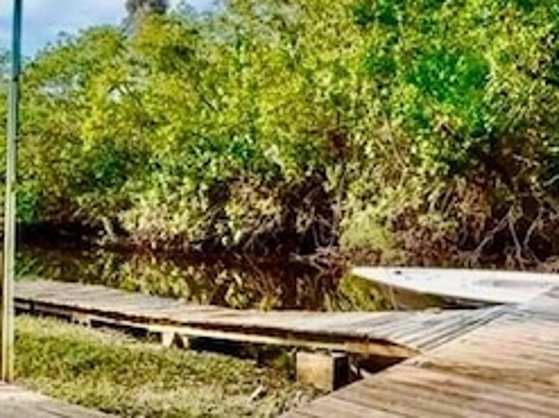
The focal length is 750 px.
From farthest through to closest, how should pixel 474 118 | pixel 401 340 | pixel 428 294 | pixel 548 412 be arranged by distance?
pixel 474 118 → pixel 428 294 → pixel 401 340 → pixel 548 412

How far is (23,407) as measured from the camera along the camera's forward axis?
3387 mm

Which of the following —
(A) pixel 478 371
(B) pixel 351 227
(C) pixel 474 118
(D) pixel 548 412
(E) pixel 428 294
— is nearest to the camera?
(D) pixel 548 412

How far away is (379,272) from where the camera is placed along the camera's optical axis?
921 centimetres

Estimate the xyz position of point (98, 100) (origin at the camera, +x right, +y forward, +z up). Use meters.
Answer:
(-3.94, 16.58, 2.37)

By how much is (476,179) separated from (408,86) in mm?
2151

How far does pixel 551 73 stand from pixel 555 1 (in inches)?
42.2

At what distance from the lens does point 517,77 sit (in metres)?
11.0

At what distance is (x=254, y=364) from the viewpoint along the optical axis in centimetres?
586

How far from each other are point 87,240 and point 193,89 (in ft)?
15.2

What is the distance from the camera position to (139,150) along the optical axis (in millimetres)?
16489

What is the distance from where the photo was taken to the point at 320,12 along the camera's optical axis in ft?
45.3

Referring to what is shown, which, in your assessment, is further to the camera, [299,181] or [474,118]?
[299,181]

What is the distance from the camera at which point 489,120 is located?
443 inches

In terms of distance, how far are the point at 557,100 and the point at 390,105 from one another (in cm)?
263

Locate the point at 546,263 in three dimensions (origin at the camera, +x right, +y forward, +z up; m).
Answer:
(4.42, 12.10, -0.90)

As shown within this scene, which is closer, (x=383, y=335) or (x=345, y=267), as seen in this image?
(x=383, y=335)

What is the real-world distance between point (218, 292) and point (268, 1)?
7.05 metres

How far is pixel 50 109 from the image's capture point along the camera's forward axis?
1763cm

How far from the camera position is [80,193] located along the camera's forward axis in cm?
1742

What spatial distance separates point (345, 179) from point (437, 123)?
2.56 meters

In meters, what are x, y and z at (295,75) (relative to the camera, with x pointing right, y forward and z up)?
(0.31, 13.74, 2.45)

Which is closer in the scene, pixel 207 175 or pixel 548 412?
pixel 548 412
